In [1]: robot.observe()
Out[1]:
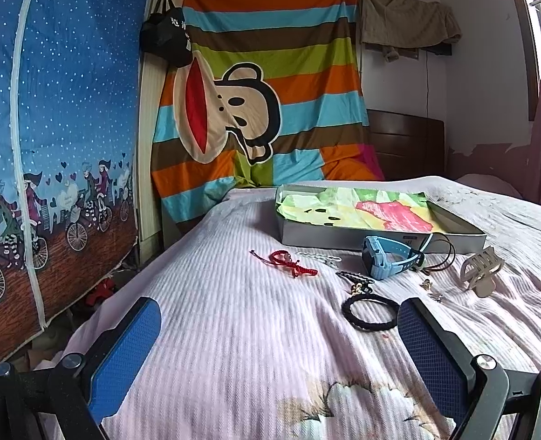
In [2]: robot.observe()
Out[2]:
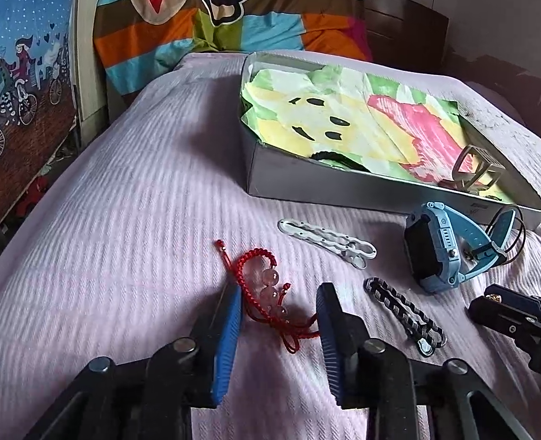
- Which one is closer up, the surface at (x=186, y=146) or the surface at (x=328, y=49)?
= surface at (x=186, y=146)
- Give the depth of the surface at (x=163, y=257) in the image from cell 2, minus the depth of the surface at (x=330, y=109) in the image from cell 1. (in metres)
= -1.51
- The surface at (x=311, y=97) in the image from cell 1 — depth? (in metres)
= 1.65
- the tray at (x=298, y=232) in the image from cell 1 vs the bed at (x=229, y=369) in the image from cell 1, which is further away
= tray
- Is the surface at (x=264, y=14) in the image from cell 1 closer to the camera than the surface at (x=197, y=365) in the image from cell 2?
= No.
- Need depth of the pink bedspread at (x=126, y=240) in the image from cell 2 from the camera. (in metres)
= 0.11
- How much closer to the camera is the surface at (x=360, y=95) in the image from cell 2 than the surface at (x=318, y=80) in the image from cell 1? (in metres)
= 1.31
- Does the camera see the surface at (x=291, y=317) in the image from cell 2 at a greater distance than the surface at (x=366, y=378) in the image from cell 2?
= Yes.
